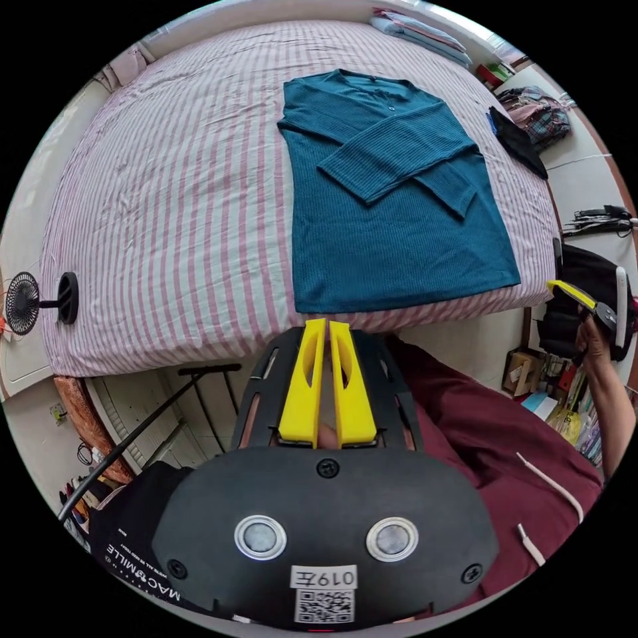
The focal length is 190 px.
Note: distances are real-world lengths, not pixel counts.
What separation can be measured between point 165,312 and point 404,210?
1.724 feet

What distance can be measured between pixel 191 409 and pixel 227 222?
1235mm

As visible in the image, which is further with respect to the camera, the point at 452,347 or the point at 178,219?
the point at 452,347

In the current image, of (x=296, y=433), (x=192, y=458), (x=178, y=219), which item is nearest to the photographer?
(x=296, y=433)

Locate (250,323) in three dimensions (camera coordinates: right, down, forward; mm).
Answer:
(-131, 1, 324)

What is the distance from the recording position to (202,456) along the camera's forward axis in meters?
1.039

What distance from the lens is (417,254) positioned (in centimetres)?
32.0

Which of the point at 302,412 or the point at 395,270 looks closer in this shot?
the point at 302,412

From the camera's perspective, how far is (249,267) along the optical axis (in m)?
0.310

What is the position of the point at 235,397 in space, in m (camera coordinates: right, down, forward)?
(-0.511, 0.439, 0.974)

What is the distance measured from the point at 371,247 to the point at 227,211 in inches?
11.29

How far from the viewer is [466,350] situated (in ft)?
3.435

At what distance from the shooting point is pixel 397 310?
1.125 ft

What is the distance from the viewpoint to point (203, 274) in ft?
0.989

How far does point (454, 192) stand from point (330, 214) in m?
0.321

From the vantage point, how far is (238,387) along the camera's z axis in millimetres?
961

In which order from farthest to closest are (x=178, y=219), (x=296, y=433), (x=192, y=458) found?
(x=192, y=458)
(x=178, y=219)
(x=296, y=433)

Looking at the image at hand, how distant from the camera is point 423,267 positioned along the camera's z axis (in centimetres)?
32.3

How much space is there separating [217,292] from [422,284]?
38.5 centimetres

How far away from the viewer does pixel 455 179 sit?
303 mm

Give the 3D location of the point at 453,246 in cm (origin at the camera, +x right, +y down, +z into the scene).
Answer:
(28.1, -16.4, 32.2)

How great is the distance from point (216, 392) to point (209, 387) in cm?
5.1

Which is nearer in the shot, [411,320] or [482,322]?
[411,320]
